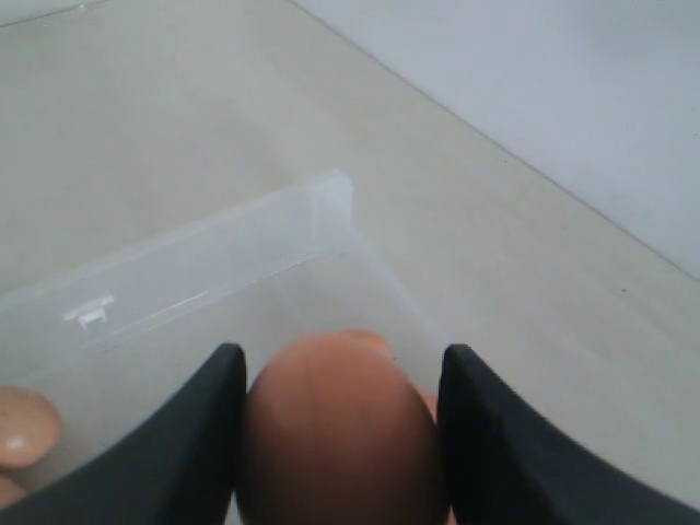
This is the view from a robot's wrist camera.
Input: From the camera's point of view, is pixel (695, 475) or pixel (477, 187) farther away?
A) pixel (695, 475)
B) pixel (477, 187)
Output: B)
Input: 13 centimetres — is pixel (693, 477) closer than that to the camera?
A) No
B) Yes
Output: A)
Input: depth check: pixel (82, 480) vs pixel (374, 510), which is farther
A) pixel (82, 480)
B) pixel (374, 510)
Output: B)
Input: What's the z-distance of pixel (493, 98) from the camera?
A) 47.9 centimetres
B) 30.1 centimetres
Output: A)
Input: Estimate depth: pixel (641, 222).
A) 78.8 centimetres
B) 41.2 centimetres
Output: B)
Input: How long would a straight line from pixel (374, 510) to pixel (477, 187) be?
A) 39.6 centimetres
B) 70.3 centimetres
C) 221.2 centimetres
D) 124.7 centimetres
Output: A)
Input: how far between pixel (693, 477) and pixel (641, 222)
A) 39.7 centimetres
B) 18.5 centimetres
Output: B)
